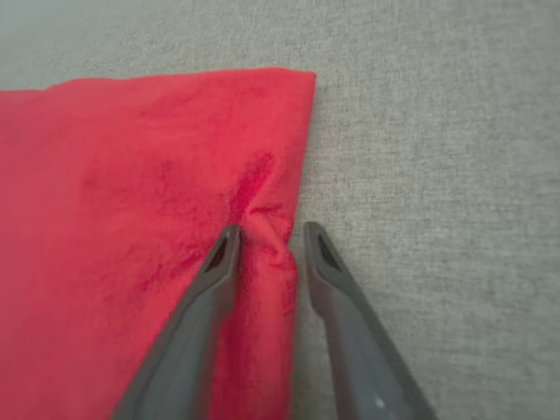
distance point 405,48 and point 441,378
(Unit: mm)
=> The distance is about 118 mm.
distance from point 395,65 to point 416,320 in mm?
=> My estimate is 95 mm.
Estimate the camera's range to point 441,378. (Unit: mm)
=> 77 mm, roughly.
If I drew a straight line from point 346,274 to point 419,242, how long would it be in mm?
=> Around 27 mm.
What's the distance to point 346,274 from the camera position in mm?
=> The camera is 81 mm from point 346,274.
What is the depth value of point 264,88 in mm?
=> About 119 mm from the camera.
